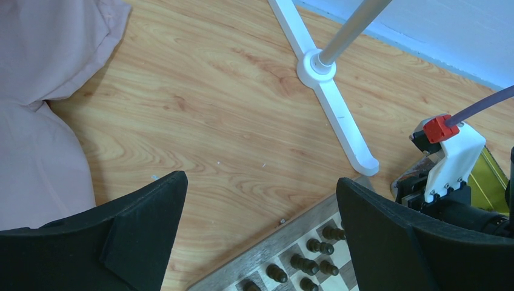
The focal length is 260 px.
Counting only the direction the gripper points, the dark pawn seen at x=316, y=247 is ahead of the jaw tips by 33 millimeters.
The board seen at x=240, y=271 lies roughly 206 millimeters from the fingertips.
To grasp the dark pawn seen at x=316, y=247, the jaws have to slide right.
